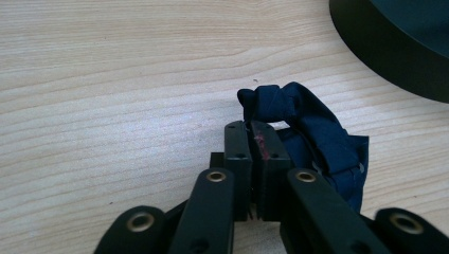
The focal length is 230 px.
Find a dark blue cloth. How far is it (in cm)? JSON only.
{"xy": [327, 150], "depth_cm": 9.0}
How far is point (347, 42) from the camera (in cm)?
16.4
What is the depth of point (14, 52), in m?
0.135
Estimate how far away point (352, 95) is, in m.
0.147
